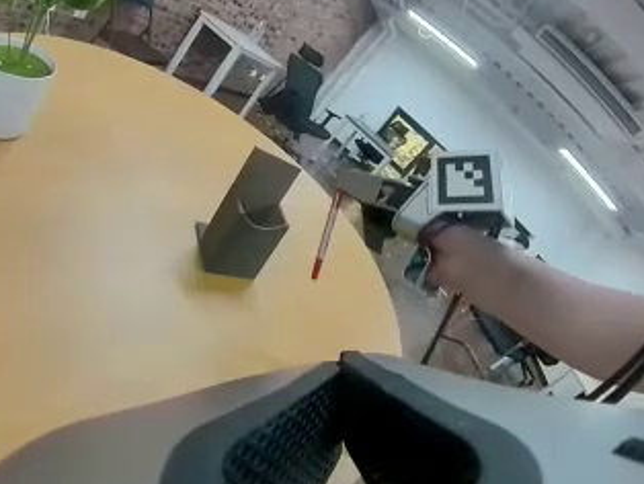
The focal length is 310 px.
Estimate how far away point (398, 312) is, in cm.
234.7
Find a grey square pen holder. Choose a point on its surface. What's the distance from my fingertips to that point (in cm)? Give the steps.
Where the fingertips would meet: at (359, 352), depth ~ 11.0 cm
Grey square pen holder: at (245, 220), depth ~ 36.8 cm
Forward = object depth - fingertip depth = 36.8 - 11.0 = 25.8 cm
Right of the fingertips ~ -12.1 cm
Down from the fingertips ~ -4.1 cm
Straight-line distance = sqrt(forward**2 + right**2 + down**2) = sqrt(25.8**2 + (-12.1)**2 + (-4.1)**2) = 28.8 cm
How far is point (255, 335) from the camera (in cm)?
35.4
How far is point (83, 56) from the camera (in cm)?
51.0
